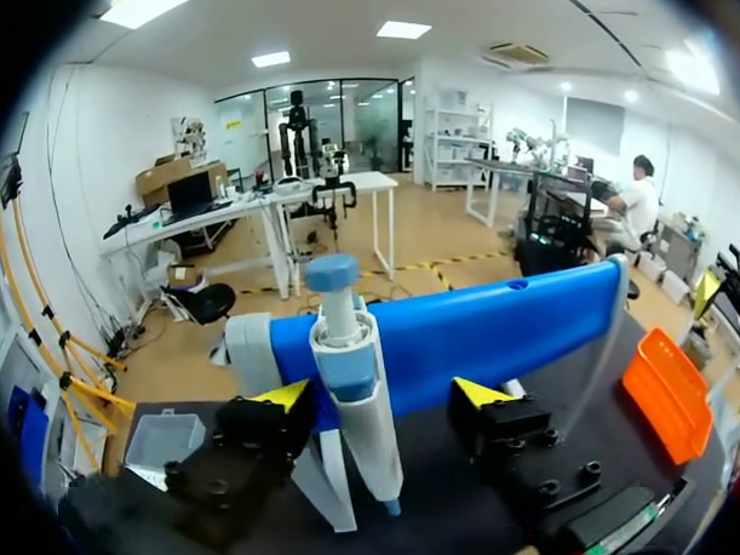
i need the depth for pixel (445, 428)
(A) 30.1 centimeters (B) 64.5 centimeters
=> A
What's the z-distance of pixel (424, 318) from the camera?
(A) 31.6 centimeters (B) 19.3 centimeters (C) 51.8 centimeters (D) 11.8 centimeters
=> D
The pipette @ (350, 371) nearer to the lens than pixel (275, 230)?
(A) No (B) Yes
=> B
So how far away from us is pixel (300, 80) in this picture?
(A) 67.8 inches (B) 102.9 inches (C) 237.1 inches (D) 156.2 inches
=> D
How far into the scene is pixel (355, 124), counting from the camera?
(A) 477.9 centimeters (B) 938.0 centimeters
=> A
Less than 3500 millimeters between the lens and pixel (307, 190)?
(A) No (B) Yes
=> B
